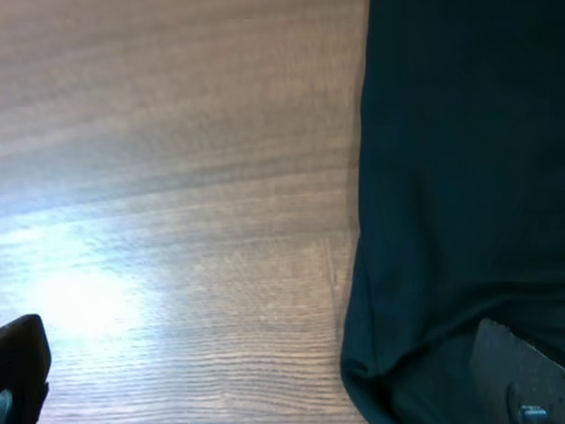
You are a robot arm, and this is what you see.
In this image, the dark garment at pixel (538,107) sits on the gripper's right.
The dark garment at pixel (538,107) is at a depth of 10.4 inches.
